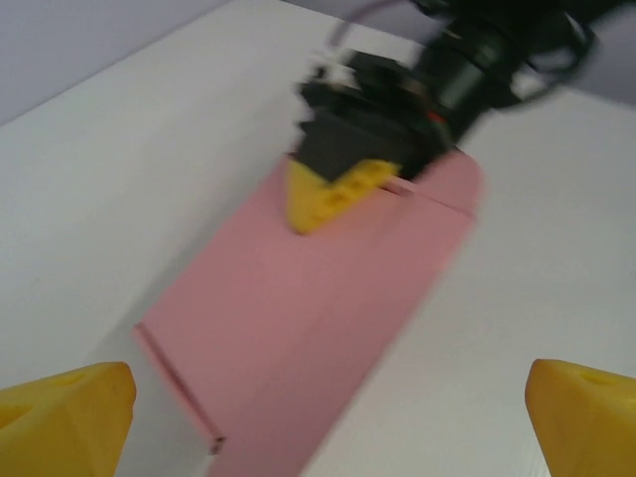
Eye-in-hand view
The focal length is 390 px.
[request] Distance of the point at (372, 198) from the lens in centimetres? Tell me briefly.
[reply] It's about 21.4cm away.
[request] Do you think the point at (28, 45) or the point at (295, 81) is closer to the camera? Tell me briefly.
[reply] The point at (28, 45), by the look of it.
[request] Find the depth of the point at (436, 82). Use centimetres. Tell me briefly.
[reply] That's 21.8cm.
